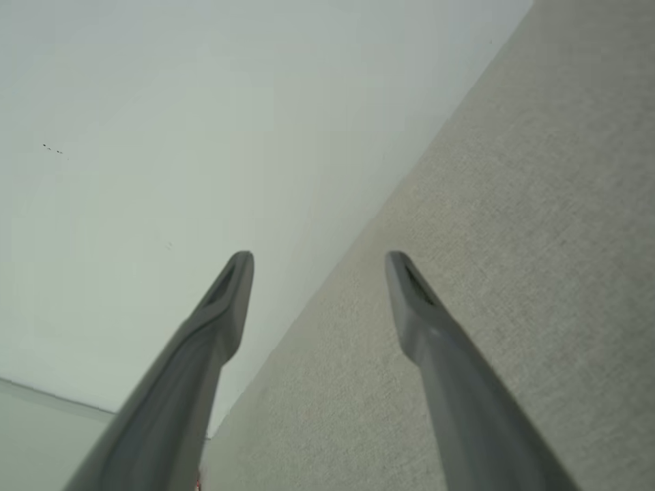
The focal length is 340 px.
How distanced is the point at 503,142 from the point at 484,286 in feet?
0.435

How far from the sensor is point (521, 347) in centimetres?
18.3

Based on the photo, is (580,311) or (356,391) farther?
(356,391)

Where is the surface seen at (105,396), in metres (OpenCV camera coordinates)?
(-0.576, 0.393, 0.834)

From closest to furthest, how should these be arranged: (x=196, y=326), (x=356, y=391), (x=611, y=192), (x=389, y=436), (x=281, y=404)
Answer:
(x=196, y=326), (x=611, y=192), (x=389, y=436), (x=356, y=391), (x=281, y=404)

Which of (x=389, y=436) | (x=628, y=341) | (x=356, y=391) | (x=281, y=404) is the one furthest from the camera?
(x=281, y=404)

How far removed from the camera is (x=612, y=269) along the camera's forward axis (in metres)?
0.163

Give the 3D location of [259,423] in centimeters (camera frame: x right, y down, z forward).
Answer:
(-8.9, 23.4, 43.4)

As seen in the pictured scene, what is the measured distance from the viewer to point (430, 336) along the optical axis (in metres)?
0.081

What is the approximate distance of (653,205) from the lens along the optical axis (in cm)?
16.1

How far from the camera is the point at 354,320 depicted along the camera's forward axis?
0.346 meters

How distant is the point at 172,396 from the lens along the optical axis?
0.066 m

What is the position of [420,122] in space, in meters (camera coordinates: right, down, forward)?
(0.157, -0.208, 0.563)

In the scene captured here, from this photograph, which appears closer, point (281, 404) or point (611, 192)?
point (611, 192)

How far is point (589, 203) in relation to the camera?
189 millimetres

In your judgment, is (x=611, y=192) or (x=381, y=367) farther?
(x=381, y=367)

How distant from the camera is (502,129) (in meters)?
0.287

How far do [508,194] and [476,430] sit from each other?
0.222 metres

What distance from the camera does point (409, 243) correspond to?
32.7 centimetres

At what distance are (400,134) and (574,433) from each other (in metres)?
0.507

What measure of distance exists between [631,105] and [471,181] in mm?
114

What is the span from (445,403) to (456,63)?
1.814ft
